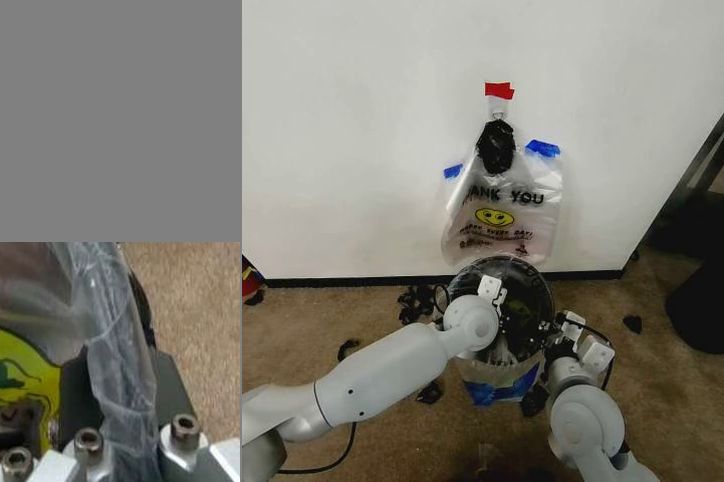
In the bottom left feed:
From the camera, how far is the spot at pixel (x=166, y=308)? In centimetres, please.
Roughly 47.6 cm
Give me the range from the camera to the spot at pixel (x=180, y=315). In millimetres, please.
Roughly 467 mm
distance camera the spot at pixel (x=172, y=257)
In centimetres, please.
Roughly 49.6 cm
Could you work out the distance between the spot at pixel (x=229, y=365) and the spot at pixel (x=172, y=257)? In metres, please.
Roughly 0.140 m
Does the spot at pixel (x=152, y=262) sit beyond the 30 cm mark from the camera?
Yes
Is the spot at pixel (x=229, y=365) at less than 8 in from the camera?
No
